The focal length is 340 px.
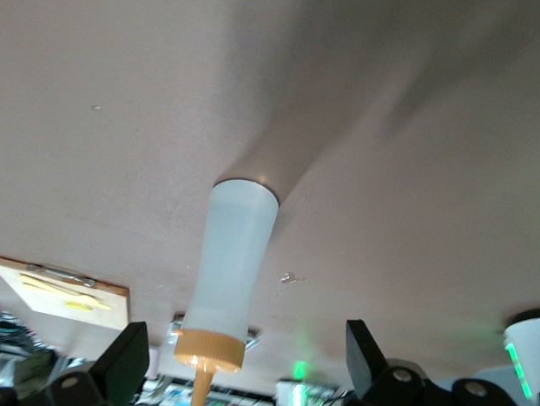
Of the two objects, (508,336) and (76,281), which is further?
(76,281)

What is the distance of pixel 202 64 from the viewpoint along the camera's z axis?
0.735ft

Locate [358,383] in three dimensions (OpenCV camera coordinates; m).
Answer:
(0.034, 0.070, 0.129)

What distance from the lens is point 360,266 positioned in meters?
0.430

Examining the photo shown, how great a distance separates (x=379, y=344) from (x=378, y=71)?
66.3 centimetres

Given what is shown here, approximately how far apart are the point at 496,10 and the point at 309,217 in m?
0.230

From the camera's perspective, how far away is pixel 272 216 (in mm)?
323

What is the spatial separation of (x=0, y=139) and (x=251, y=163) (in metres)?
0.247

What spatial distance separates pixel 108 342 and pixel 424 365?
3.340ft

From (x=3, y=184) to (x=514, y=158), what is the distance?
1.702 feet

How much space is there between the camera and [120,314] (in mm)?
753

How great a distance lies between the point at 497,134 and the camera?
9.25 inches

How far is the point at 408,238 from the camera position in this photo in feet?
1.186

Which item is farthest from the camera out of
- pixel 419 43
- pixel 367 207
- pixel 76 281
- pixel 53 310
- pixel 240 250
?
pixel 53 310

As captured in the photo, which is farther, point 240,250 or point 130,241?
point 130,241

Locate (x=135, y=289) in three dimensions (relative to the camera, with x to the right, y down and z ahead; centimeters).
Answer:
(-25.8, 16.5, 64.4)

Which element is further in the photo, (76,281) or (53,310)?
(53,310)

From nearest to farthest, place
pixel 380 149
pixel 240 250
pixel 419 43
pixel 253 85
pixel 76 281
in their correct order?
1. pixel 419 43
2. pixel 253 85
3. pixel 380 149
4. pixel 240 250
5. pixel 76 281

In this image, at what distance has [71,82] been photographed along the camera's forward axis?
0.251 metres

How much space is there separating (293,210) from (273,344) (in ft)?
2.061

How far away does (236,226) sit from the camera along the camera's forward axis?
0.298m

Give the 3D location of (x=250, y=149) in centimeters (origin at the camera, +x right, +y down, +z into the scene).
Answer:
(-1.7, -4.5, 28.4)

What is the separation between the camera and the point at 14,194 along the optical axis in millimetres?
408
